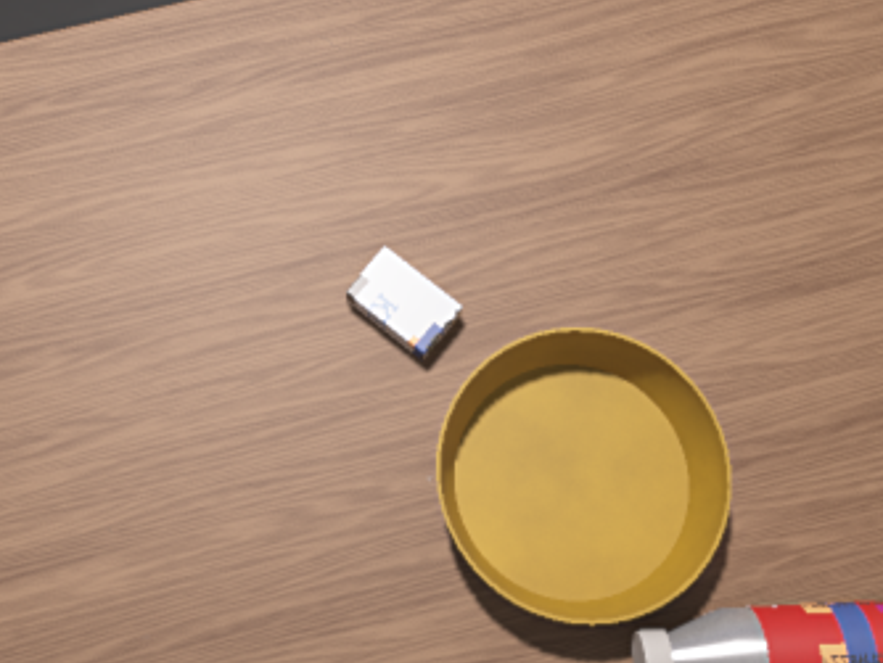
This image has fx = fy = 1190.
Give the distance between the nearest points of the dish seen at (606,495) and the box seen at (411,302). 1.2 inches
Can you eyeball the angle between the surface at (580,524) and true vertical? 90 degrees
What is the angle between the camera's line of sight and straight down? 14 degrees
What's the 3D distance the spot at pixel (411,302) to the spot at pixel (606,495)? 5.7 inches
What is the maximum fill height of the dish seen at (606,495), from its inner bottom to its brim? 1.5 inches
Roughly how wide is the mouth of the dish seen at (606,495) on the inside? 5.6 inches
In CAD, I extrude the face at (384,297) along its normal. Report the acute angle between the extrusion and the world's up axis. 1 degree
